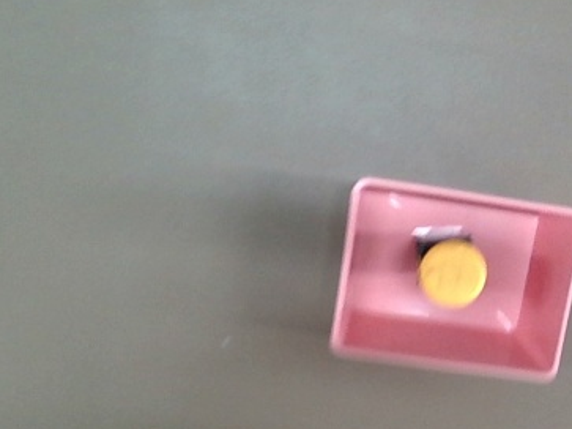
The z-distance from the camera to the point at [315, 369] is 18 inches.
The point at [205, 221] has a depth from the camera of 17 inches.
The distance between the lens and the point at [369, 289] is 17 inches.
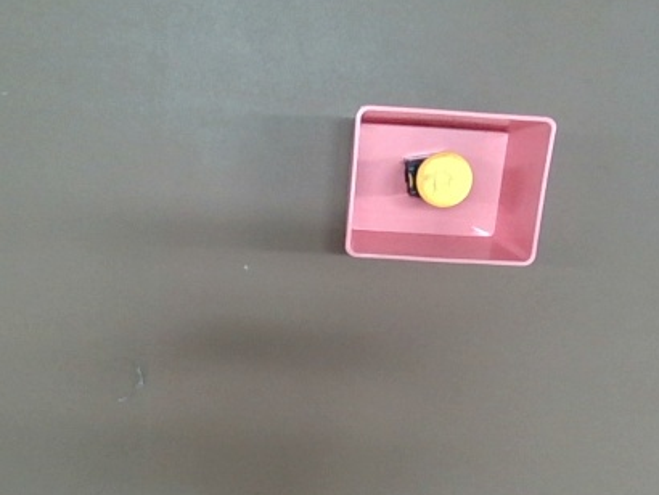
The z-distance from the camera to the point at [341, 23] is 20 inches.
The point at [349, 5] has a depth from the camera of 20 inches.
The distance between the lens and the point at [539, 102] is 21 inches.
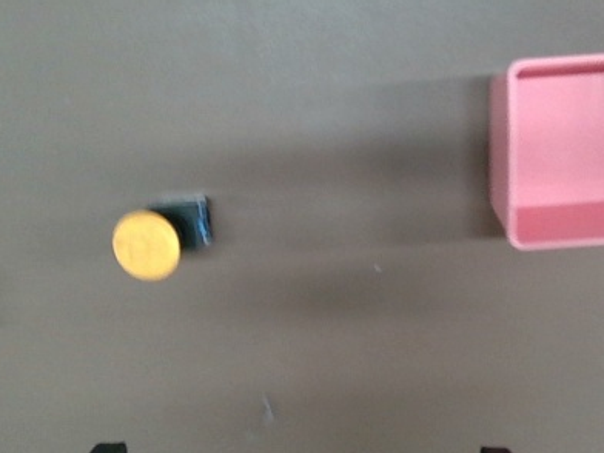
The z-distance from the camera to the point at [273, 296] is 17 inches.
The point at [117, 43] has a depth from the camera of 16 inches.
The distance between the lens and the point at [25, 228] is 17 inches.
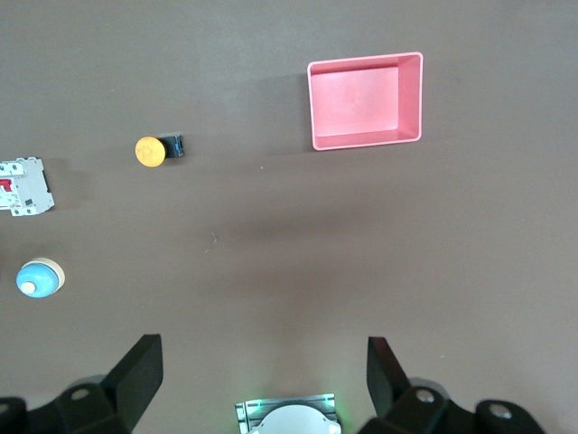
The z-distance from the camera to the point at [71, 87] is 19 inches.
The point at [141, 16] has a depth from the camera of 18 inches.
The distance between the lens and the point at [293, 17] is 19 inches.
